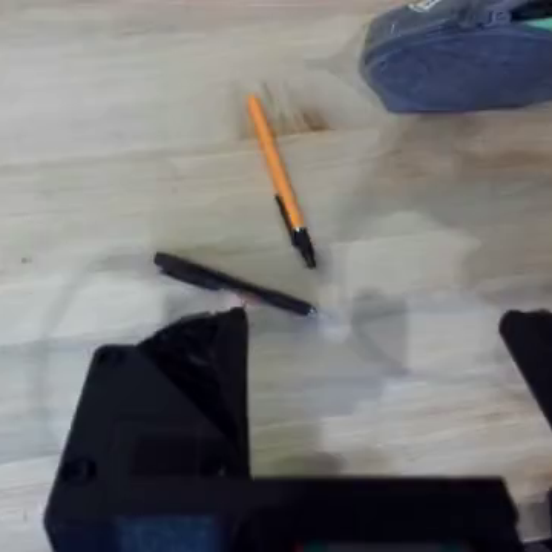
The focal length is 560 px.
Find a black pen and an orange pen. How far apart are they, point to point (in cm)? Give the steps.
Black pen: pixel (181, 269), depth ≈ 43.3 cm
Orange pen: pixel (287, 201), depth ≈ 43.9 cm
Difference in the image plane ≈ 9.8 cm
Depth difference = 43.9 - 43.3 = 0.6 cm
Straight-line distance = sqrt(difference in the image plane^2 + depth difference^2) = sqrt(9.8^2 + 0.6^2) = 9.8 cm
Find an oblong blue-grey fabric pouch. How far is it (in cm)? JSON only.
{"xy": [454, 59], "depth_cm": 38.9}
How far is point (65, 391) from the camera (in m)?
0.433
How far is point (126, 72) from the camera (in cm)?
43.9
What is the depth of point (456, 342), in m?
0.458
